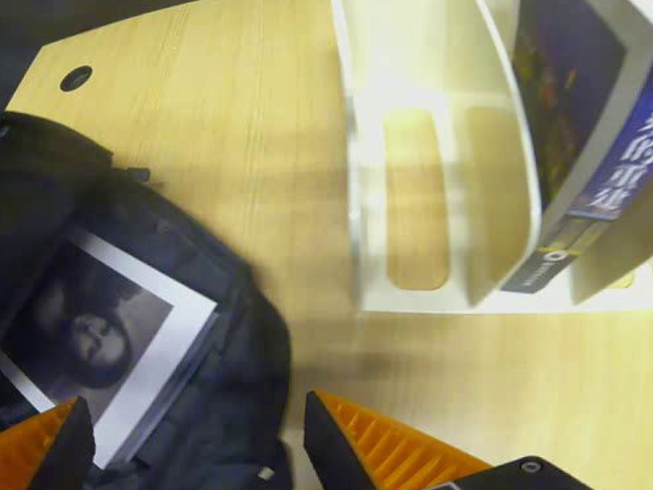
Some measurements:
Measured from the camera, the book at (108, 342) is 11 in away.
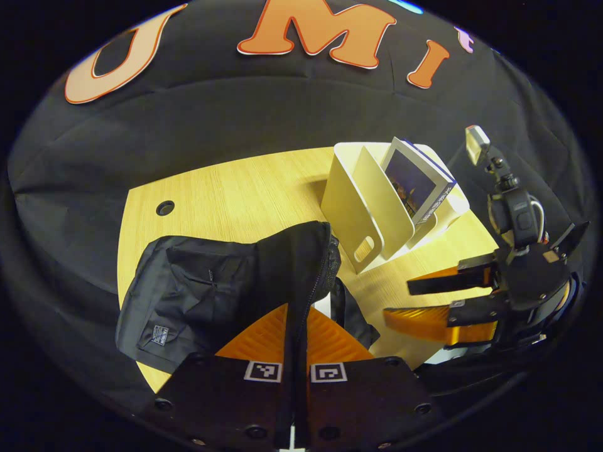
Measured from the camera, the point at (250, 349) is 3 in away.
